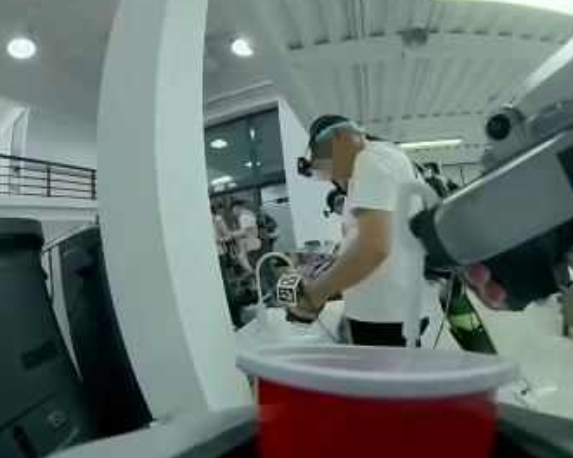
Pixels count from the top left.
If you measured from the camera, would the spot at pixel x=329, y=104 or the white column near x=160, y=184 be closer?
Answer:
white column near x=160, y=184
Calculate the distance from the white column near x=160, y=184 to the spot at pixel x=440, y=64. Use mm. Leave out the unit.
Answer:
2946
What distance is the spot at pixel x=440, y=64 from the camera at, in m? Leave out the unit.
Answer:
2.272
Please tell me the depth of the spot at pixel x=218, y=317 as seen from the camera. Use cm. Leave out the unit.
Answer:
74.5
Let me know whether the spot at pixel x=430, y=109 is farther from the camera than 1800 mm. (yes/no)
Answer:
Yes
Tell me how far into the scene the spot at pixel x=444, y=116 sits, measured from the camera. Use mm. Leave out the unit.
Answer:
3447
